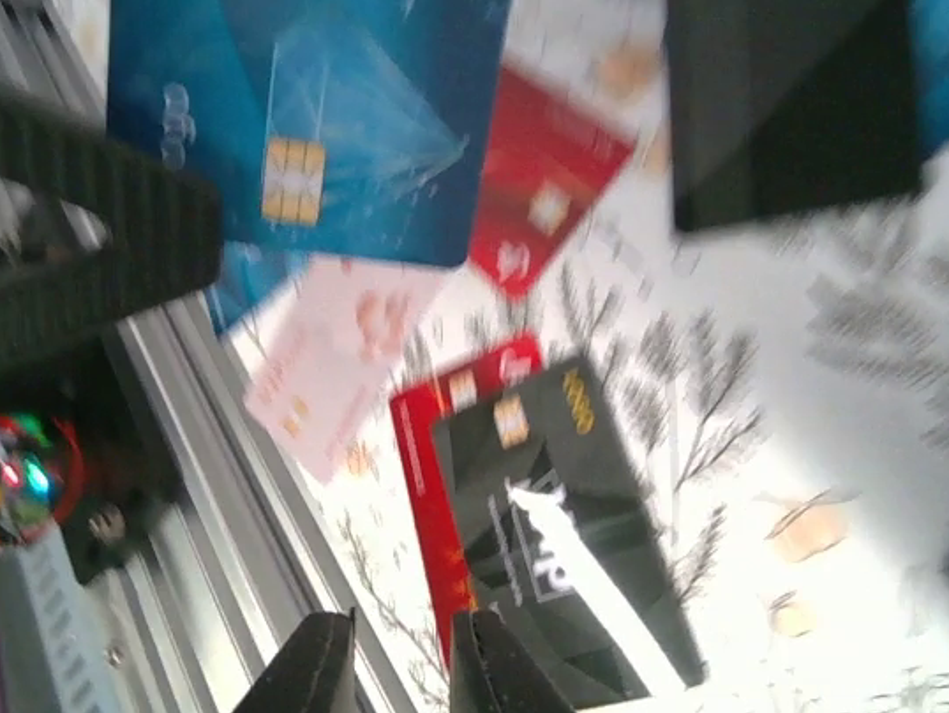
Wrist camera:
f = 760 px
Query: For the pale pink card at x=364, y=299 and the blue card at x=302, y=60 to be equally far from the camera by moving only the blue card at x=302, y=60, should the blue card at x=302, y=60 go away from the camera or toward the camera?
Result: away from the camera
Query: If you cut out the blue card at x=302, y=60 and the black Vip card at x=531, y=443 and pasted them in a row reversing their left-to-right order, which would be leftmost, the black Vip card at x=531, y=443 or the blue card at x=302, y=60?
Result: the black Vip card
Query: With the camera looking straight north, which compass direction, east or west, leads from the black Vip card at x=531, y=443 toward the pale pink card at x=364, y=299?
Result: west
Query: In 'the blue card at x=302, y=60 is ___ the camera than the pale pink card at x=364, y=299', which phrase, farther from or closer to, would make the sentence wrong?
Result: farther from
